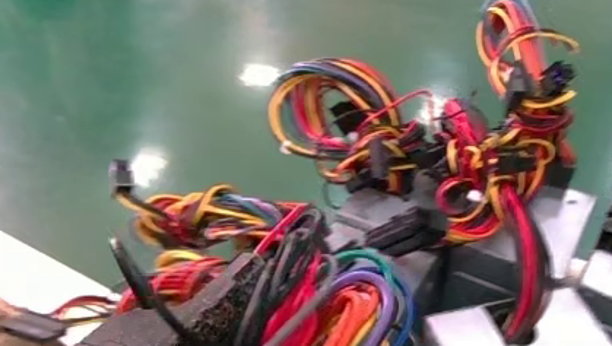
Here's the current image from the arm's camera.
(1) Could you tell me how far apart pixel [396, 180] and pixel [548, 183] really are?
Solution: About 0.10 m.
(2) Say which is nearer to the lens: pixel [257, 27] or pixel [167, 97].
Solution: The closer one is pixel [167, 97].
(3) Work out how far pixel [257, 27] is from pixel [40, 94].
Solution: Approximately 0.87 m.
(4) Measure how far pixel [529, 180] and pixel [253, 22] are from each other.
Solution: Somewhere around 2.62 m.
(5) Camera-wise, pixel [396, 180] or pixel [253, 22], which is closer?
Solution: Pixel [396, 180], by the look of it.
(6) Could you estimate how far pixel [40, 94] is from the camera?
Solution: Estimated at 2.50 m.
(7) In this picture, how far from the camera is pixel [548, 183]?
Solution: Around 0.38 m.
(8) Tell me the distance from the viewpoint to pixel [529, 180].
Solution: Roughly 0.35 m.
